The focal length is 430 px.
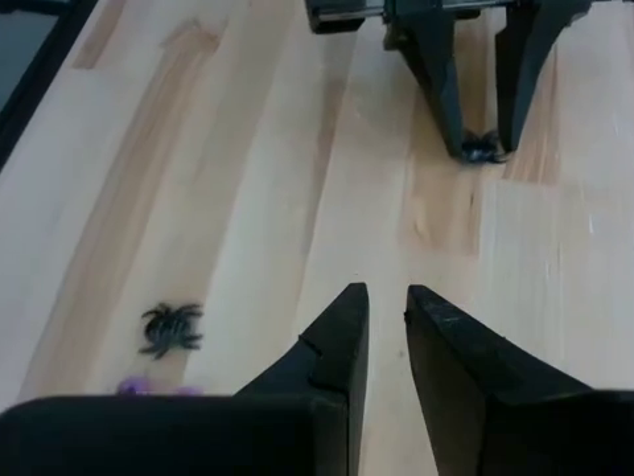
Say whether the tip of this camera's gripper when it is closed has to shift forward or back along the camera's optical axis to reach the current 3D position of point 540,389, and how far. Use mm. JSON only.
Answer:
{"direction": "back", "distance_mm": 50}

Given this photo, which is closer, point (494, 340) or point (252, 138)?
point (494, 340)

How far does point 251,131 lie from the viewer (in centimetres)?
25.8

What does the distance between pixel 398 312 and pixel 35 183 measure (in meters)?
0.216

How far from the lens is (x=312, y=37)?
0.285 metres

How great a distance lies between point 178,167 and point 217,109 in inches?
1.75

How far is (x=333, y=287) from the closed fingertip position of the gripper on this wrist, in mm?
109

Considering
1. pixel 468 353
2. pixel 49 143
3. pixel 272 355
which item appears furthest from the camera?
pixel 49 143

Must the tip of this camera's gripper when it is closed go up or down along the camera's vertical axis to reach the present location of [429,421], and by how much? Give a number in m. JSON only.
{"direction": "down", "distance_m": 0.019}

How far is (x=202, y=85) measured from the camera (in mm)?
275

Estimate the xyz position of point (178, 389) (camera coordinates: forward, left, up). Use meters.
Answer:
(0.204, 0.063, -0.070)

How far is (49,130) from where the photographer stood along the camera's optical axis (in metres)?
0.271

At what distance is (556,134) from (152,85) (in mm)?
249

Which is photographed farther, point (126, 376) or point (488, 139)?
point (488, 139)

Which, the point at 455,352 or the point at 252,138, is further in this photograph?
the point at 252,138

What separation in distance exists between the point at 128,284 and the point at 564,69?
0.935ft

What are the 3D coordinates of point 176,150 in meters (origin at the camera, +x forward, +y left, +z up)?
(0.257, 0.081, 0.051)

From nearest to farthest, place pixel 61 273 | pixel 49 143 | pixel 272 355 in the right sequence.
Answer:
pixel 272 355
pixel 61 273
pixel 49 143

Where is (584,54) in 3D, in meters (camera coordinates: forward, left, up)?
(0.261, -0.172, 0.118)

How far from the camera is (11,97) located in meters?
0.284

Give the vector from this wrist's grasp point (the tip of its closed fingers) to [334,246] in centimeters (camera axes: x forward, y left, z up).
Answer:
(11.7, 1.0, 1.4)

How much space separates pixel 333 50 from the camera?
0.279 metres

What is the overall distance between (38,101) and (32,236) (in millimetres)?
95

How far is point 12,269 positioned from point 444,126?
0.789 ft

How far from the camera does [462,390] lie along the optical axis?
6.8 cm

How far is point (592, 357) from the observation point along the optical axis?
191 millimetres

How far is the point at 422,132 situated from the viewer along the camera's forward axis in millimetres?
248
